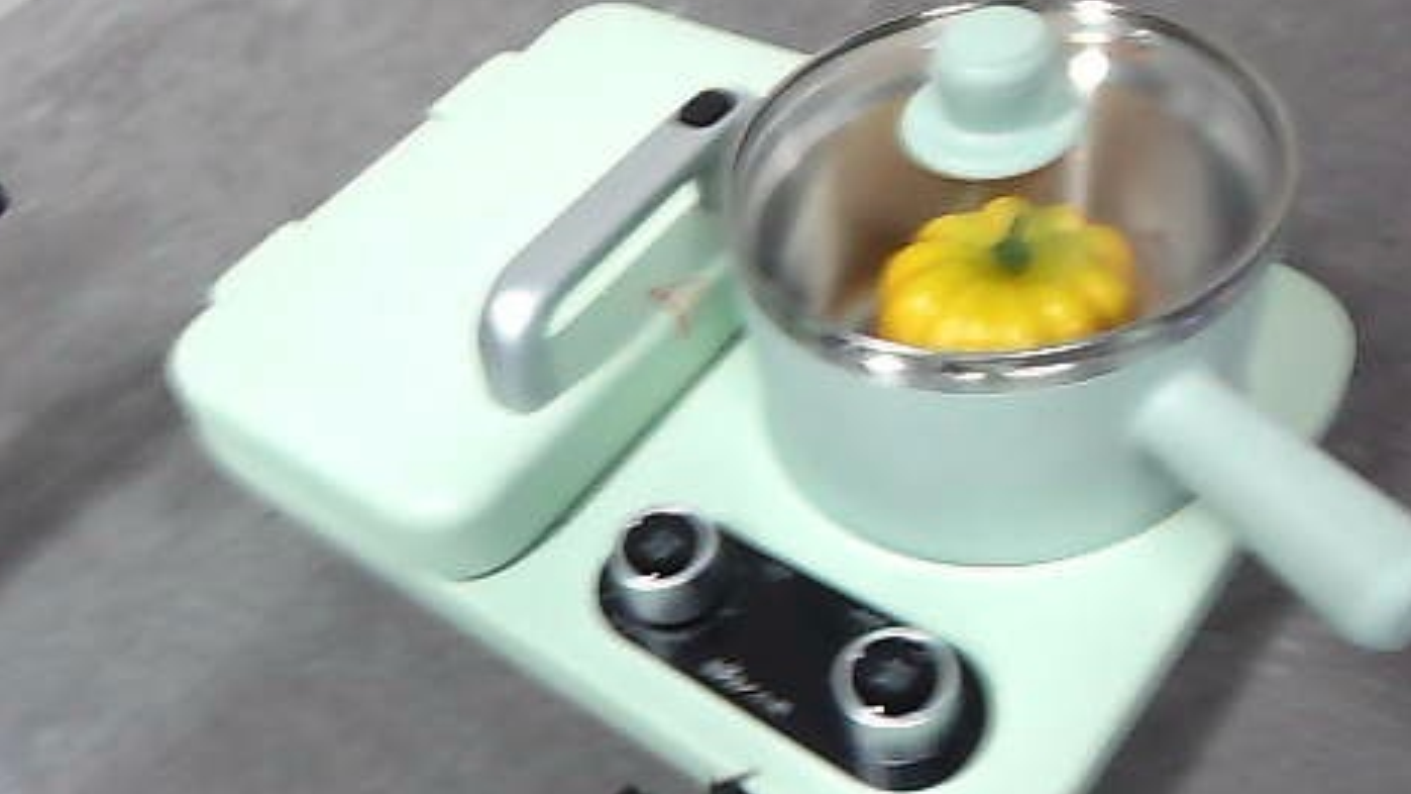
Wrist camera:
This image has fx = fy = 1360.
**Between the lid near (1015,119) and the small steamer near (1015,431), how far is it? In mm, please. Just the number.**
86

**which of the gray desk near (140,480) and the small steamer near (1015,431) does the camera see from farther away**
gray desk

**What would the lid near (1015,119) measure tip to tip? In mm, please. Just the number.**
155

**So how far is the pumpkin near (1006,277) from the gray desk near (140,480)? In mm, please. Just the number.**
373

